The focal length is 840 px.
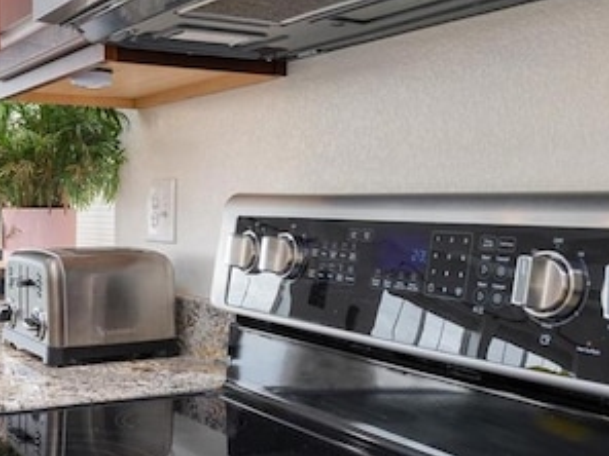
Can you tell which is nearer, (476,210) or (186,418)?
(476,210)

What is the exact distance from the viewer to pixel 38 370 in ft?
4.04

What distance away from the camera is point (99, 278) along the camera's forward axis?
4.25 ft

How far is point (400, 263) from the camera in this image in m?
0.93

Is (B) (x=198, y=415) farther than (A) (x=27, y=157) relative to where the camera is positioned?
No

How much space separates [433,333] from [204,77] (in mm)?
598

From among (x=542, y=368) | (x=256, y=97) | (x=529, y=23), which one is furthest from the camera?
(x=256, y=97)

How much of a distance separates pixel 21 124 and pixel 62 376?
71 centimetres

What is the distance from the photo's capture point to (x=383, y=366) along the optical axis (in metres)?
0.96

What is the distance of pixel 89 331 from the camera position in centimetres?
128

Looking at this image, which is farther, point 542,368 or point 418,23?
point 418,23

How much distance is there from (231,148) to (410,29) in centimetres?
43

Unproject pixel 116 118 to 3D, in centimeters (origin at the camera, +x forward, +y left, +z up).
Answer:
(170, 39, 23)

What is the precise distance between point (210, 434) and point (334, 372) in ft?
0.55

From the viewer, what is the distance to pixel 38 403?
3.48 ft

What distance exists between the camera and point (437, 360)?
883 mm

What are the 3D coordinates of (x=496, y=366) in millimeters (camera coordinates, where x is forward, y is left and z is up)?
(810, -173, -128)

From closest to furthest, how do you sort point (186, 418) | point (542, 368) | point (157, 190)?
point (542, 368)
point (186, 418)
point (157, 190)

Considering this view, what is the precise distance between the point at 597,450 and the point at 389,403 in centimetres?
26

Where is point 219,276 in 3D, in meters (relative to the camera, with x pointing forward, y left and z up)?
(1.19, 0.12, -0.07)

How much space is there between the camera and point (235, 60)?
1.22 m

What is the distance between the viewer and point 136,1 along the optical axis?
2.95 feet

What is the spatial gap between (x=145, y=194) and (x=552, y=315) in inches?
40.4
